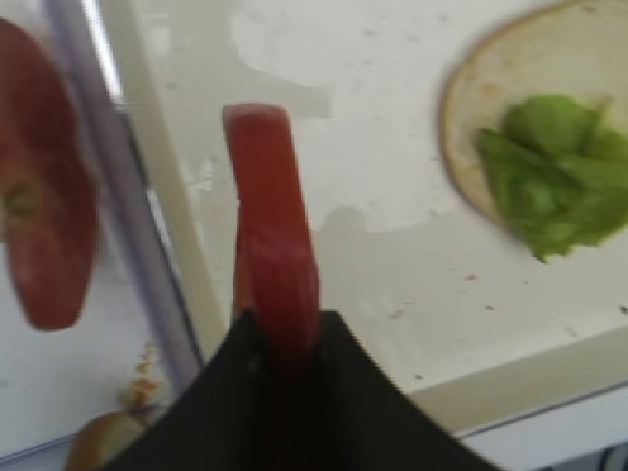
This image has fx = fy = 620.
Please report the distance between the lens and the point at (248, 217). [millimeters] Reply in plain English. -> The distance between the lens and the point at (248, 217) is 105 millimeters.
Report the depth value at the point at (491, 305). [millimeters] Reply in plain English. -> The point at (491, 305) is at a depth of 270 millimeters.
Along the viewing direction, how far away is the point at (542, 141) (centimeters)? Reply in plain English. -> Looking through the camera, the point at (542, 141) is about 21.6 centimeters away.
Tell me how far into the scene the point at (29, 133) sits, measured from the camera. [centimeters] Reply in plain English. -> The distance from the camera to the point at (29, 133) is 17.1 centimeters.
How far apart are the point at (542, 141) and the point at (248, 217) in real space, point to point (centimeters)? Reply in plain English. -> The vector from the point at (542, 141) to the point at (248, 217) has a length of 14.5 centimeters.
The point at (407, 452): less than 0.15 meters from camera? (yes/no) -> Yes.
